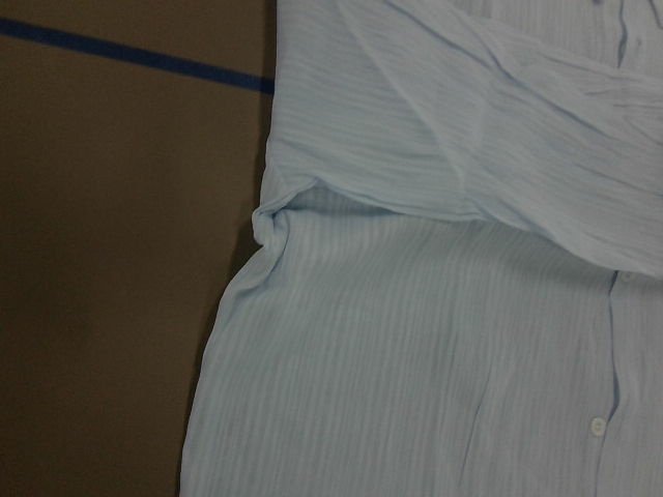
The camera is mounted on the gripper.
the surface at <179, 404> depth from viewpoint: 25.2 cm
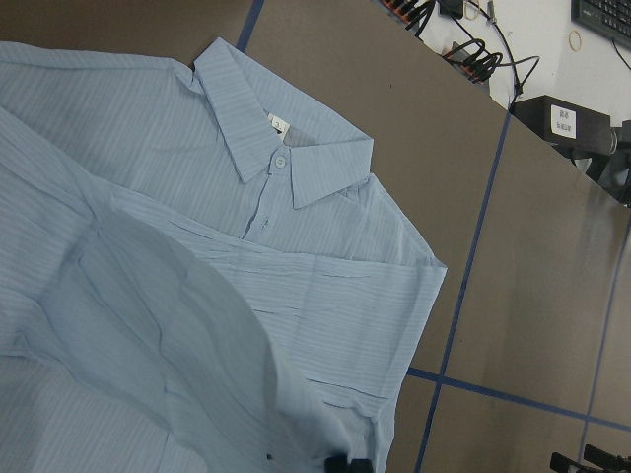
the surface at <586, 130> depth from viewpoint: 85.7 cm
